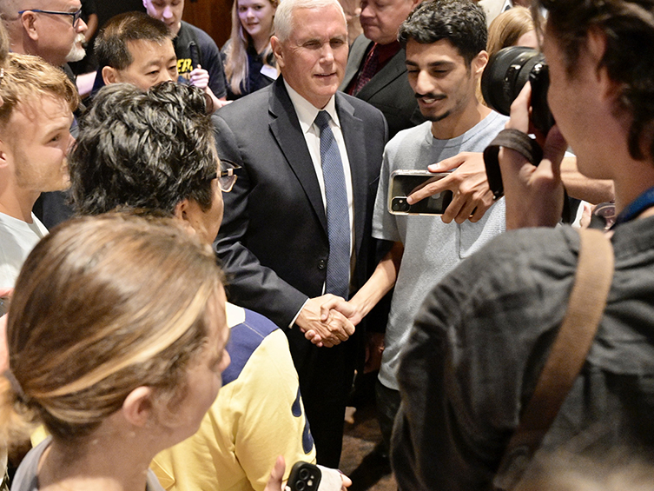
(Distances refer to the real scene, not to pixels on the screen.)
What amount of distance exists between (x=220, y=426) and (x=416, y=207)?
29.8 inches

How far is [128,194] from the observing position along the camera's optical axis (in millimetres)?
1153

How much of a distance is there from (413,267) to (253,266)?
0.52 meters

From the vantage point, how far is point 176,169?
1.18 m

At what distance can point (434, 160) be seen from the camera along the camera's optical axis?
2.12 metres

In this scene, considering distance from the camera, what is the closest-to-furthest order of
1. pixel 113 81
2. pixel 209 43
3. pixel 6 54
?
pixel 6 54 < pixel 113 81 < pixel 209 43

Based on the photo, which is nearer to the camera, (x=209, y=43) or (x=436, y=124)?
(x=436, y=124)

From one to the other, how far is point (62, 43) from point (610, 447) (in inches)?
103

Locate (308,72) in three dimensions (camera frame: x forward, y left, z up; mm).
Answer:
(2234, 65, 599)

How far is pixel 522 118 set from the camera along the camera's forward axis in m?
0.98

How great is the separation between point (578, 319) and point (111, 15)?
576 cm

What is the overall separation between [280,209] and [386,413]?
811 millimetres

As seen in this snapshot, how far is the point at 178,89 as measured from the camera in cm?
130

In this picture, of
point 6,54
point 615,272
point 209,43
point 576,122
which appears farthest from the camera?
point 209,43

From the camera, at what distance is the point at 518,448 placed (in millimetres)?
667

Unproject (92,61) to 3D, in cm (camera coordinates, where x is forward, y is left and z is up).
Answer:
(372, 139, 109)

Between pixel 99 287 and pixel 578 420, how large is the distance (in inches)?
20.7

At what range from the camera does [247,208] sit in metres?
2.17

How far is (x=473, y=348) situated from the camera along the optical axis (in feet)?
2.14

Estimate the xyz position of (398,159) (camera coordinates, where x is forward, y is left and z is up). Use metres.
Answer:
(2.20, -0.24, 0.29)

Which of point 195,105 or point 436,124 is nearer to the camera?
point 195,105

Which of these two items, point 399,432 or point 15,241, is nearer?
point 399,432

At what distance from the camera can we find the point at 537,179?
37.0 inches
